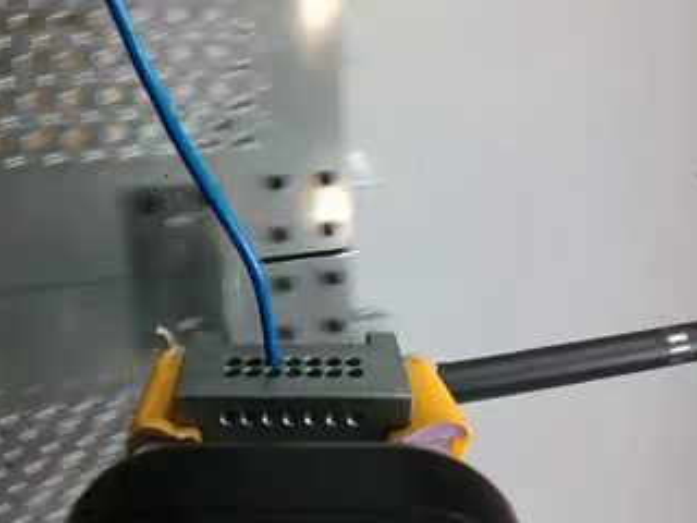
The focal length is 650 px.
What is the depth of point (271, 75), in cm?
37.5
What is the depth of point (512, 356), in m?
0.475
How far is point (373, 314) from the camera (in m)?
0.439
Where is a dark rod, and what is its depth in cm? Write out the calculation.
Pixel: (580, 354)
Edges: (590, 340), (596, 377)
Apparent span = √((596 - 590)² + (377 - 340)²) = 37 px
Real span ≈ 2.6 cm
Distance from the camera = focal length × real span / apparent span = 650 × 2.6 / 37 = 45.7 cm
